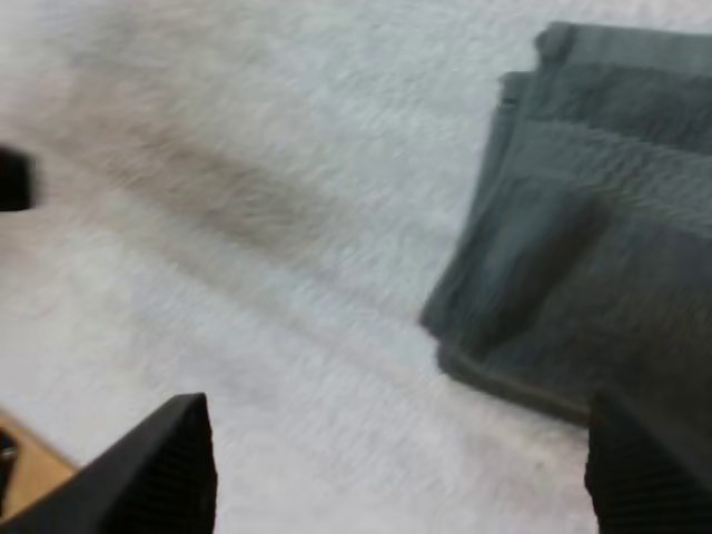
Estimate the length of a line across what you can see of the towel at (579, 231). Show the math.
True span ≈ 17.1 cm
Opposite edges: (563, 416), (598, 25)
Span in pixels = √((598 - 563)² + (416 - 25)²) = 393 px
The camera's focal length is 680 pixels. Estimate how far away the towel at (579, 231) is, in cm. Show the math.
Depth = focal length × true span / span in pixels = 680 × 17.1 / 393 = 29.6 cm
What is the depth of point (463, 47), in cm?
32.7
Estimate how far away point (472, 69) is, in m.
0.33
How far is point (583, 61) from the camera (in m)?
0.30
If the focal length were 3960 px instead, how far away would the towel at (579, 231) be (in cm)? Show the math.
Depth = focal length × true span / span in pixels = 3960 × 17.1 / 393 = 172.3 cm
